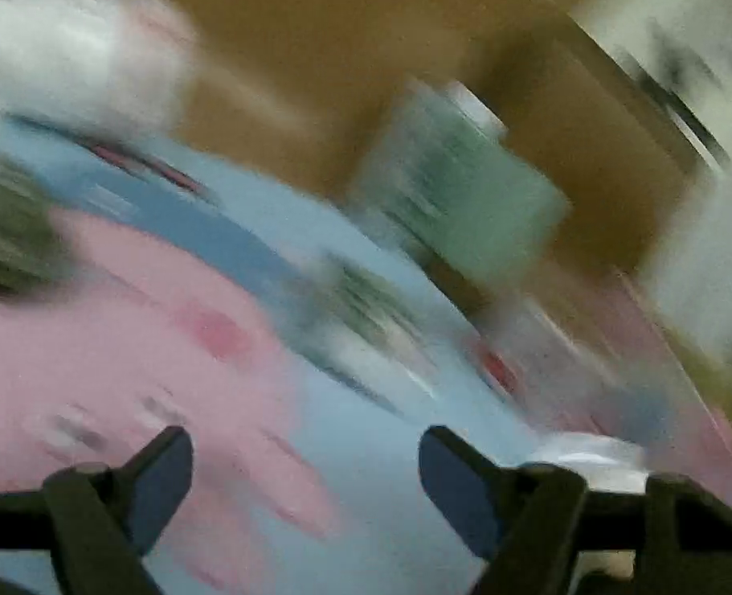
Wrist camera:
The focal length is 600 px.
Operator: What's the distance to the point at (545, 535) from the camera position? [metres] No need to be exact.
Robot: Estimated at 0.08 m.
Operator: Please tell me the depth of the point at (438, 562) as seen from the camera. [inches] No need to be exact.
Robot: About 8 in from the camera.
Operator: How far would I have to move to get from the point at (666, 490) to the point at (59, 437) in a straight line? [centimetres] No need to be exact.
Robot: 14 cm or so.
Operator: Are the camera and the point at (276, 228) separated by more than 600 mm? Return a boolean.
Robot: false
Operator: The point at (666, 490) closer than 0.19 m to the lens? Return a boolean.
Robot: true
